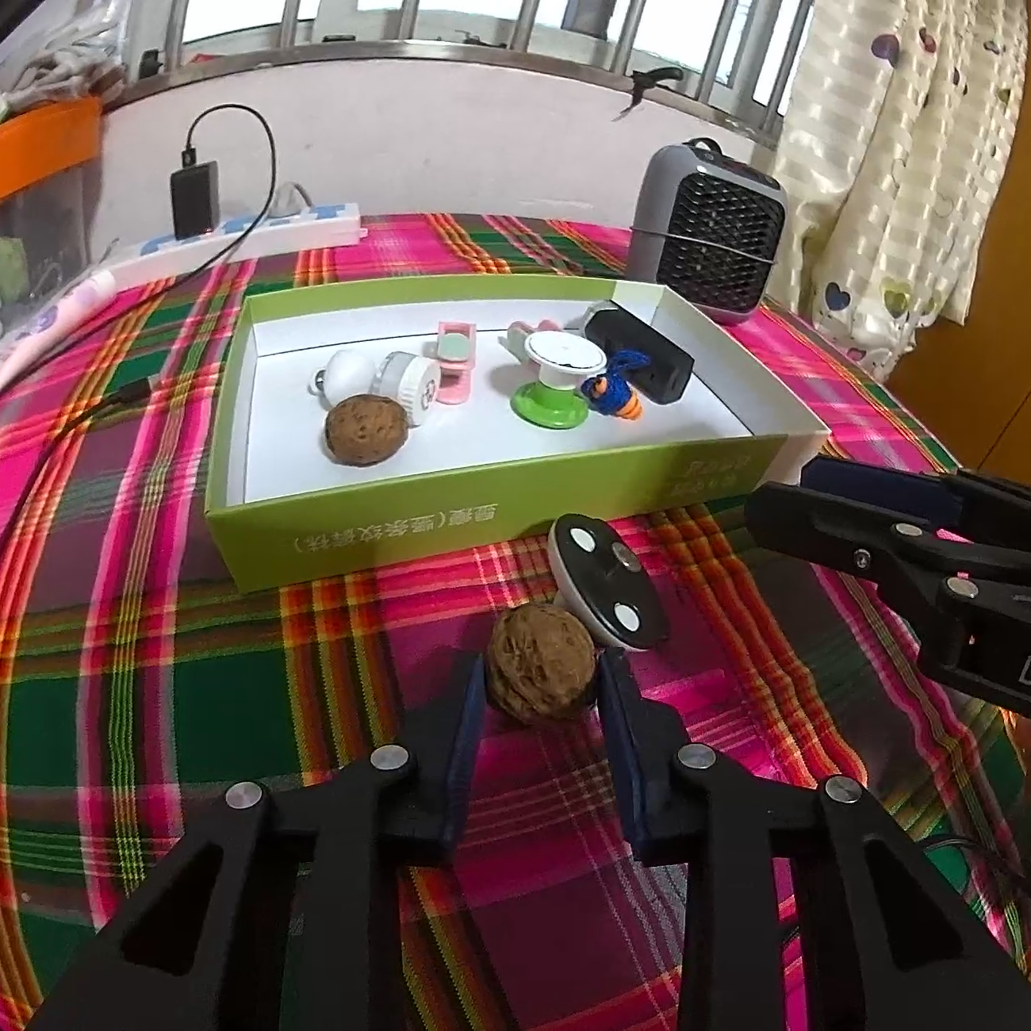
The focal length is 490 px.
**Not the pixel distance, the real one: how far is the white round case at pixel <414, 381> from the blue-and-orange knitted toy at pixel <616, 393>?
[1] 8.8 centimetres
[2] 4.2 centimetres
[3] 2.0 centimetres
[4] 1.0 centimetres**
1

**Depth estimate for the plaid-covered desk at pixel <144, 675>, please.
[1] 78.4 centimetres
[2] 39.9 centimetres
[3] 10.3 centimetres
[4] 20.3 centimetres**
3

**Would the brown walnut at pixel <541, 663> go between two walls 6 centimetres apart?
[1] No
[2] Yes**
2

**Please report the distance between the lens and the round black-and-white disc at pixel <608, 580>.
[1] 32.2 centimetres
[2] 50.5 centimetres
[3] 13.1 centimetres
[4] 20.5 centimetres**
3

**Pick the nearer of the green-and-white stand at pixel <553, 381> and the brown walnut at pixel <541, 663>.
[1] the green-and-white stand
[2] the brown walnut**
2

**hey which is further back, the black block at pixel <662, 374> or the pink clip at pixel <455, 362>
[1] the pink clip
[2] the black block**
2

